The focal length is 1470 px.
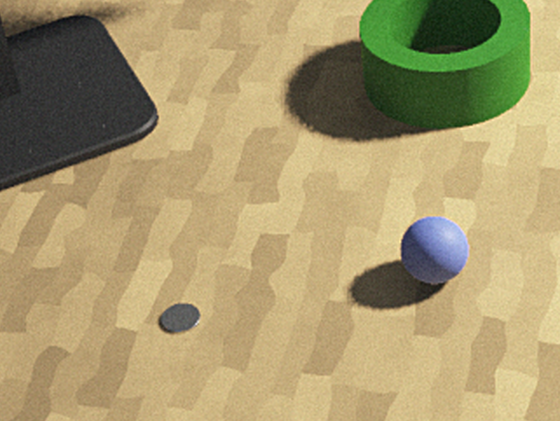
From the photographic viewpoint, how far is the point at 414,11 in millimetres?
1050

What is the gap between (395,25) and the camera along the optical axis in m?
1.042

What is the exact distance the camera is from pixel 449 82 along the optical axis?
0.979 meters

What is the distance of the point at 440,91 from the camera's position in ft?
3.231

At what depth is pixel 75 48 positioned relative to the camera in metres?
1.108
